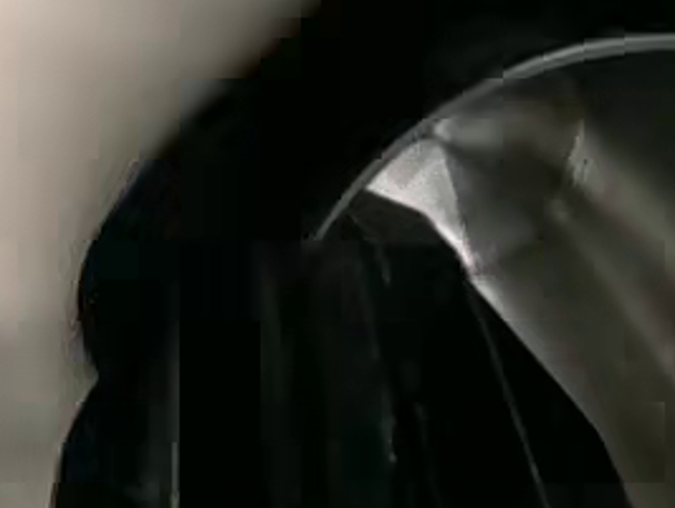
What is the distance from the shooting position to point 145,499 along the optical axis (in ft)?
0.19

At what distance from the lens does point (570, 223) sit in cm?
12.9

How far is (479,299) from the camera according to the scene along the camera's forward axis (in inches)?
2.86

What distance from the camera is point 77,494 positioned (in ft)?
0.21

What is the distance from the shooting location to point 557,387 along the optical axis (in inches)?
2.72

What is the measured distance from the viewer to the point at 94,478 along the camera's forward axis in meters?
0.06

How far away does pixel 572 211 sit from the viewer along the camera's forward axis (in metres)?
0.13

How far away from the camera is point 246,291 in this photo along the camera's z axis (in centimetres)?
7.1

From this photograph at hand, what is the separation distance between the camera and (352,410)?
0.223ft
